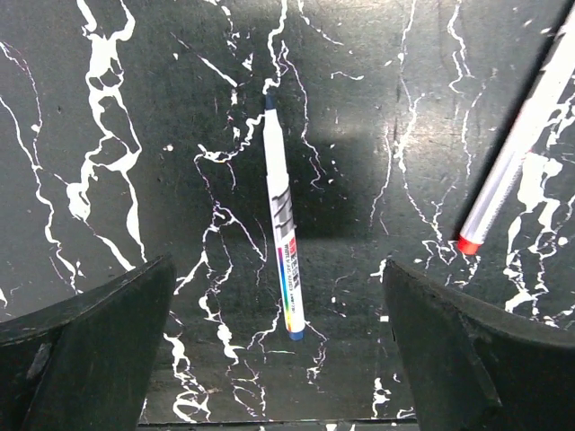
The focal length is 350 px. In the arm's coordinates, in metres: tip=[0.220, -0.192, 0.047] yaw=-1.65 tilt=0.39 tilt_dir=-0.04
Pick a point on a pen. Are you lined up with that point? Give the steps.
Pen: pixel (553, 76)
Where the gripper would land: (278, 235)
Gap right in the image: about 0.106 m
Gap up in the image: about 0.072 m
Image right, in the arm's axes = (cos(yaw), sin(yaw)) = (cos(-1.65), sin(-1.65)) = (-0.079, -0.997)
Image up, in the arm's axes = (-sin(yaw), cos(yaw)) = (0.997, -0.079)
Move = gap right * image right + gap up * image up = 0.106 * (-0.079, -0.997) + 0.072 * (0.997, -0.079) = (0.063, -0.111) m
Target = tip + move = (0.220, -0.192) + (0.063, -0.111) = (0.283, -0.303) m
Distance to move = sqrt(0.063^2 + (-0.111)^2) = 0.128 m
Lined up (within 0.02 m)? 0.128 >= 0.02, so no
